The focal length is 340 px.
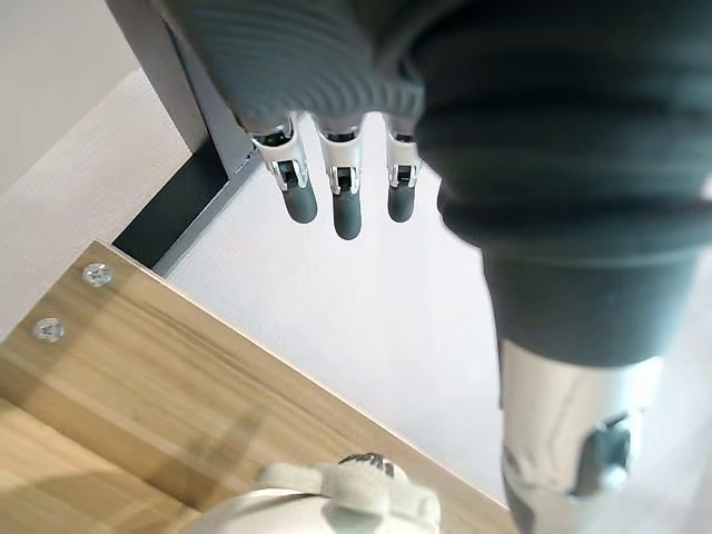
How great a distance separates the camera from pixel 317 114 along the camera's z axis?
7.4cm

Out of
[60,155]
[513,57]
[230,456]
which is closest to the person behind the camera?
[513,57]

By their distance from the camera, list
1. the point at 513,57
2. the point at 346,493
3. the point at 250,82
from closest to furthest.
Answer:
the point at 513,57 < the point at 250,82 < the point at 346,493

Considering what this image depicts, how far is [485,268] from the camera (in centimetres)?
6.3

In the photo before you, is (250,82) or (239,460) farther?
(239,460)

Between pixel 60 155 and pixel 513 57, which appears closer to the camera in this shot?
pixel 513 57

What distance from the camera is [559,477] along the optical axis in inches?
3.20

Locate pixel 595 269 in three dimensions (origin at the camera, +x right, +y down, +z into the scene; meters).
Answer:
(0.035, -0.001, 0.051)

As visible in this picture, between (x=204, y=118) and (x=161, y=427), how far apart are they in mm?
112

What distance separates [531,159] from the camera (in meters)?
0.05

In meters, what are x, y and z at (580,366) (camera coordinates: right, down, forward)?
(0.041, 0.017, 0.065)

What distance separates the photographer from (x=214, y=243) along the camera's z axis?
0.17 metres

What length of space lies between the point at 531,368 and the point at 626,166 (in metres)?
0.04

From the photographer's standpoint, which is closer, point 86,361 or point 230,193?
point 86,361

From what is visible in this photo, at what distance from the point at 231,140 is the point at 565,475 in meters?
0.16

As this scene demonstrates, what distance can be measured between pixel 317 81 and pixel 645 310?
7.3cm

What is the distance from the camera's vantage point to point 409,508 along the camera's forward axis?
98mm

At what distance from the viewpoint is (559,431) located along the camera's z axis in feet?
0.23

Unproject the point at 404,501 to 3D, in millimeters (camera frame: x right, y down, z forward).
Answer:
(11, 66, 99)

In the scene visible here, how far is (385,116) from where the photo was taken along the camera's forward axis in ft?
0.32

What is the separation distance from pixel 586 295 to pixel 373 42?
53 millimetres

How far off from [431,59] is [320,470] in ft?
0.37

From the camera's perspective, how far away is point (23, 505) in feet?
0.33
